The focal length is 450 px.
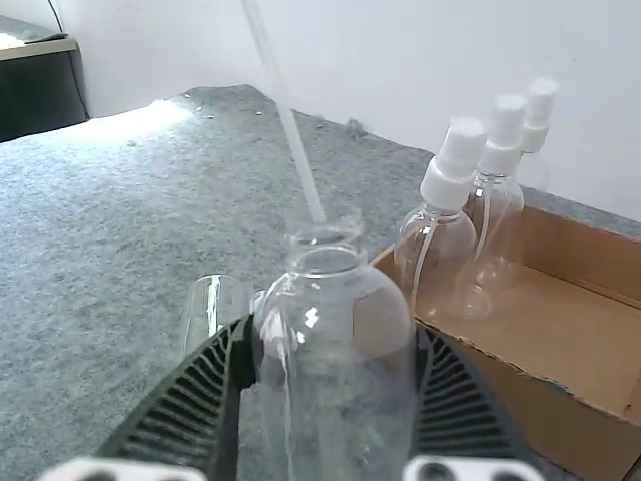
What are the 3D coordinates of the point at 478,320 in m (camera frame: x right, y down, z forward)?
(0.112, 0.060, 0.342)

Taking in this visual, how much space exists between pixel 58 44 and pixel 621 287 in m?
1.401

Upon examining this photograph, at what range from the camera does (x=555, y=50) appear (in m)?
0.473

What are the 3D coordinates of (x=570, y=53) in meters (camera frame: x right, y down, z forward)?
(0.247, -0.193, 0.465)

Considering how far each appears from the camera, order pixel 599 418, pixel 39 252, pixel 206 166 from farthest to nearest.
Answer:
pixel 206 166
pixel 39 252
pixel 599 418

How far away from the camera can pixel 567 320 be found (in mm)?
347

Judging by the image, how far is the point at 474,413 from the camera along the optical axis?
0.295ft

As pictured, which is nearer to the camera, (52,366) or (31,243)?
(52,366)

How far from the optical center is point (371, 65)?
0.614 meters

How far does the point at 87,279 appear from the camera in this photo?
356mm

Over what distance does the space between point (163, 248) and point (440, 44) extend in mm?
401

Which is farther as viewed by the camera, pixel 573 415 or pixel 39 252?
pixel 39 252

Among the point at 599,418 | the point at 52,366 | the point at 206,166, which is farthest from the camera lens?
the point at 206,166

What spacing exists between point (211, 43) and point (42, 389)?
71.0 centimetres

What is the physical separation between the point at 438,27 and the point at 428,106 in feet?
0.304

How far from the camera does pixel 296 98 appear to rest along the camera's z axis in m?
0.726

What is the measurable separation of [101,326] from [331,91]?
1.589 ft

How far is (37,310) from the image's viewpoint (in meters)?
0.330

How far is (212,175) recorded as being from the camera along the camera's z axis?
0.503 metres

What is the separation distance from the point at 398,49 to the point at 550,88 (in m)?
0.196

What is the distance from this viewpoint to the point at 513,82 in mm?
514

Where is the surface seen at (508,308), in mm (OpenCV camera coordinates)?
(141, 52, 356)

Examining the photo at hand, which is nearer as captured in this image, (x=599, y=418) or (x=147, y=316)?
(x=599, y=418)
